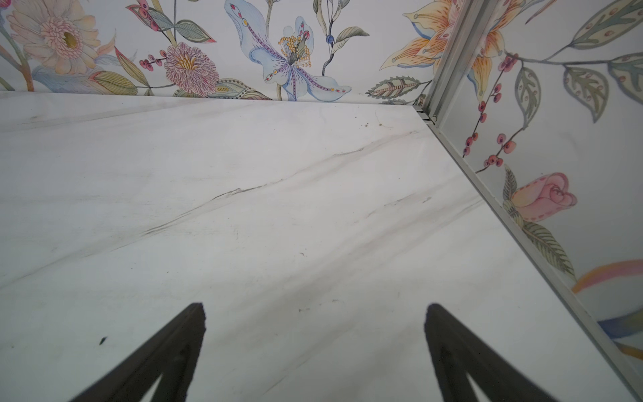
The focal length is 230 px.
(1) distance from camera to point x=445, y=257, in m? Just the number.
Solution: 0.211
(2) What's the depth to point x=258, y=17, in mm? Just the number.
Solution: 363
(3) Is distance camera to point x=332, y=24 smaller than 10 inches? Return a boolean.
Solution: false
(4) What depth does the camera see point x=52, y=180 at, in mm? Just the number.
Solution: 241
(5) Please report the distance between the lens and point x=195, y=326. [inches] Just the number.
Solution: 3.5
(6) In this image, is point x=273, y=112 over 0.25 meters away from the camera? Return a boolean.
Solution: true
